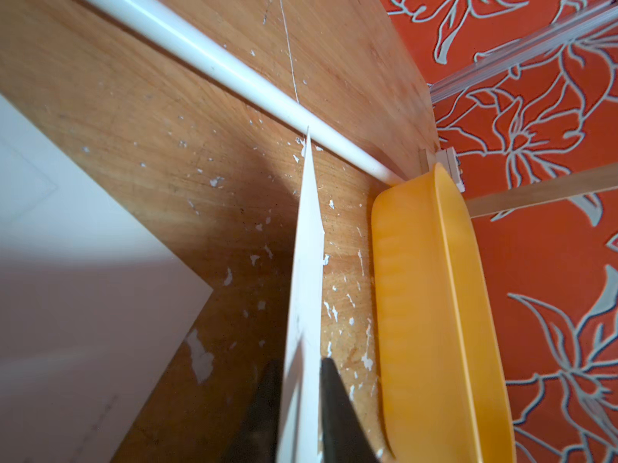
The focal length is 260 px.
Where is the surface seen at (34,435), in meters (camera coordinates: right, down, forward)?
(-0.073, 0.051, 0.068)

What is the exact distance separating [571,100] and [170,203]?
0.825 m

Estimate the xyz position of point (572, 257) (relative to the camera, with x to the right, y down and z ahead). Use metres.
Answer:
(0.539, 0.049, 0.554)

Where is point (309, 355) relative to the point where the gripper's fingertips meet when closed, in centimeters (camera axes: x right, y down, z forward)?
(0.4, 0.0, 1.1)

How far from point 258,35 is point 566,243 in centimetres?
70.5

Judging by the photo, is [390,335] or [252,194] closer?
[252,194]

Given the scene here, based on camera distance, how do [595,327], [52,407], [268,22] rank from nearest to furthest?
[52,407], [268,22], [595,327]

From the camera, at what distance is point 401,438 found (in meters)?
0.191

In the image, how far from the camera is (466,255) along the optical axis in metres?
0.321

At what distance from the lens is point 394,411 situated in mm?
197

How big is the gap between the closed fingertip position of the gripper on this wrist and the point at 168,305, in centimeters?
5.5

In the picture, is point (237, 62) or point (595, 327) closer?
point (237, 62)

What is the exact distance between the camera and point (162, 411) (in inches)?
3.62

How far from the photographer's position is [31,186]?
0.242ft

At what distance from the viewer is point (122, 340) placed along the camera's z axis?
0.282 ft

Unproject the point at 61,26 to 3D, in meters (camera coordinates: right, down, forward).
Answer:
(-0.087, -0.067, 0.086)

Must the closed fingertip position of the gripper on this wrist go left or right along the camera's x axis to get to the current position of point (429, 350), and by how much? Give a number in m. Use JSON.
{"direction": "right", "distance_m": 0.087}

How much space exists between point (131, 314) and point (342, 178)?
181 mm

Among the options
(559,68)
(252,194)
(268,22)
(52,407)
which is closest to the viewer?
(52,407)

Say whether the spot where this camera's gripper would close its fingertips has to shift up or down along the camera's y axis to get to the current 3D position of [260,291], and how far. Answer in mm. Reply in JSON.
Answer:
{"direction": "up", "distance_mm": 18}

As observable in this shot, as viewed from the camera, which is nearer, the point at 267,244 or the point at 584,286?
the point at 267,244

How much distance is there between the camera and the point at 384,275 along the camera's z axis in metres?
0.225

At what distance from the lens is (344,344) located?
0.612ft

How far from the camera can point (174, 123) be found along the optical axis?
0.372 feet

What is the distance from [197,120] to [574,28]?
2.787 ft

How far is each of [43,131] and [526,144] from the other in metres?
0.814

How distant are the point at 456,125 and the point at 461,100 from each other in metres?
0.064
